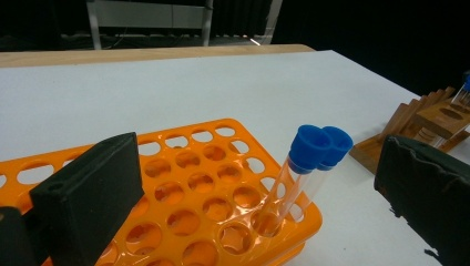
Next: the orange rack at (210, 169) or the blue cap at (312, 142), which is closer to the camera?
the blue cap
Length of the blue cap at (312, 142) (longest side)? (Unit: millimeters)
23 millimeters
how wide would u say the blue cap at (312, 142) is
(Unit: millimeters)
15 millimeters
